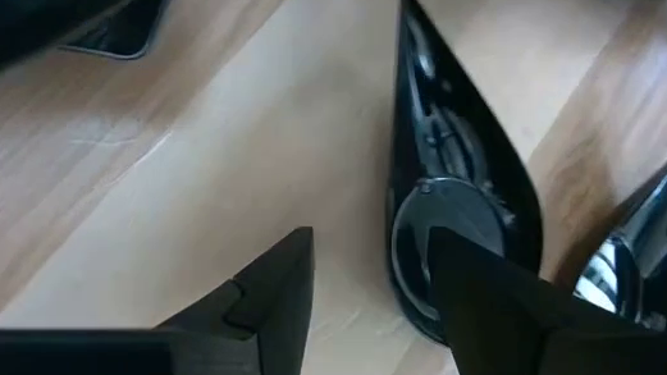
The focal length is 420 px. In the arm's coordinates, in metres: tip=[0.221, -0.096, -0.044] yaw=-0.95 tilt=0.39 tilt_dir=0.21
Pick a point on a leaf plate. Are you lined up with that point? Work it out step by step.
Leaf plate: pixel (455, 187)
Spot straight below the gripper: (373, 249)
Offset right in the picture ≈ 0.022 m
Offset up in the picture ≈ 0.016 m
Picture right, in the arm's axes = (cos(yaw), sin(yaw)) = (cos(-0.95), sin(-0.95)) = (0.582, -0.813)
Picture up, in the arm's axes = (-sin(yaw), cos(yaw)) = (0.813, 0.582)
Move = offset right × picture right + offset up × picture up = 0.022 × (0.582, -0.813) + 0.016 × (0.813, 0.582) = (0.026, -0.009) m
New position = tip + move = (0.221, -0.096) + (0.026, -0.009) = (0.247, -0.105) m
Distance to move = √(0.026² + (-0.009)²) = 0.028 m
Lined up (within 0.02 m)? 0.028 ≥ 0.02, so no
